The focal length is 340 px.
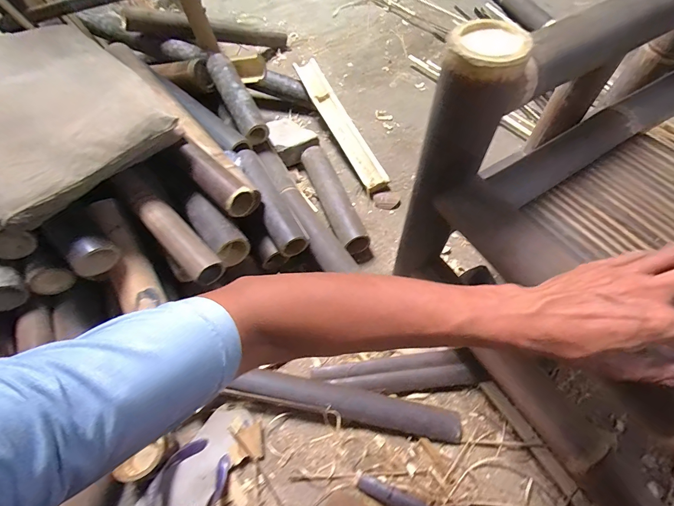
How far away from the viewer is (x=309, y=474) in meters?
0.562

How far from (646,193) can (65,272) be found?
0.898m

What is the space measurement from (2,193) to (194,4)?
0.730 meters

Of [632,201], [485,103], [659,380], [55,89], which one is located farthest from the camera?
[55,89]

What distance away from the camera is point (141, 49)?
933mm

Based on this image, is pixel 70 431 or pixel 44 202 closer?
pixel 70 431

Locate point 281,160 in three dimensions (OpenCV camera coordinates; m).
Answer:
(-0.141, -0.234, 0.864)

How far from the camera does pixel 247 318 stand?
26.2 centimetres

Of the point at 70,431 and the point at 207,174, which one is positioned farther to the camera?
the point at 207,174

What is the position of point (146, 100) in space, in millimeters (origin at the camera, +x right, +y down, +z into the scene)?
(-298, -238, 535)

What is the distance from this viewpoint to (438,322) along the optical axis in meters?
0.283

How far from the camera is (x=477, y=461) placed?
0.565 meters

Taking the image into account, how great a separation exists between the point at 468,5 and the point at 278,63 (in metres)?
0.735

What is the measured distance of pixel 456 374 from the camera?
61.9 cm

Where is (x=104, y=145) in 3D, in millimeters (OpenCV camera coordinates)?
(-352, -163, 517)

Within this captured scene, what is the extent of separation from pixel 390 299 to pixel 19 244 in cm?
68.2

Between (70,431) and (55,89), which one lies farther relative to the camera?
(55,89)

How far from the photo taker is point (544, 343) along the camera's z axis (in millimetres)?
273

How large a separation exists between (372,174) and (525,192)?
46.9 centimetres

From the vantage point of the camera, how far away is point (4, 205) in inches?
18.47

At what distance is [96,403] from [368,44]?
130.5cm

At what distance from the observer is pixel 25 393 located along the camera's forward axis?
16.6cm

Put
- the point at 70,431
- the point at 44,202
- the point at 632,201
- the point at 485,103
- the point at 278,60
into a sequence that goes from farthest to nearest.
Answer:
the point at 278,60 > the point at 44,202 > the point at 632,201 > the point at 485,103 > the point at 70,431
